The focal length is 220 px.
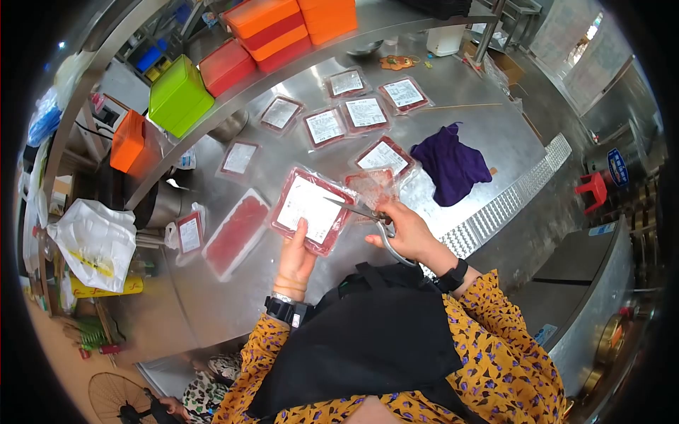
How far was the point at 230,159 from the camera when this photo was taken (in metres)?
0.647

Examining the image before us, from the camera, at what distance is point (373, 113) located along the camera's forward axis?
607mm

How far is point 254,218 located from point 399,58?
2.554 feet

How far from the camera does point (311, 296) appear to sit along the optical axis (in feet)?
1.840

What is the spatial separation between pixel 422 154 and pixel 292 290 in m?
0.487

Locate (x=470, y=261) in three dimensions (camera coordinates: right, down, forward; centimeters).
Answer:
(88.7, 32.5, 130.0)

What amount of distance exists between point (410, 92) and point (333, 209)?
1.646 feet

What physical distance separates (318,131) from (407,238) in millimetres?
426

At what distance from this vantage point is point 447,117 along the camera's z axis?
1.959ft

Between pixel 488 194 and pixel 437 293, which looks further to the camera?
pixel 488 194

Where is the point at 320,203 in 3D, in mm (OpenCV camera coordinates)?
(-42, -21, 399)

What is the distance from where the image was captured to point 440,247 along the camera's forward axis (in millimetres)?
356

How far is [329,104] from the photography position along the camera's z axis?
628 millimetres

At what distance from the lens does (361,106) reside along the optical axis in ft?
1.994

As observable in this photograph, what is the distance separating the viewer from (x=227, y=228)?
1.934 ft

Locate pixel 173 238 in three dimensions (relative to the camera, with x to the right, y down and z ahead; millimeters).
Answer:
(-639, 89, 624)

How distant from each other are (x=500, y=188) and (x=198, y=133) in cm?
83.7

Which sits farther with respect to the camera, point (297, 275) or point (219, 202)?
point (219, 202)

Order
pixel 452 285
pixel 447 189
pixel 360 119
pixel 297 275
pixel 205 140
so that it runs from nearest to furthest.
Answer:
pixel 452 285, pixel 297 275, pixel 447 189, pixel 360 119, pixel 205 140

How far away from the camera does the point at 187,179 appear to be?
0.683m

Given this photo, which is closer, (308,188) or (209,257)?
(308,188)

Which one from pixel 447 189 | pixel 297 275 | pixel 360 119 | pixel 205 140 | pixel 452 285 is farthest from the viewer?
pixel 205 140

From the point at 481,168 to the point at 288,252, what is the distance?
581mm
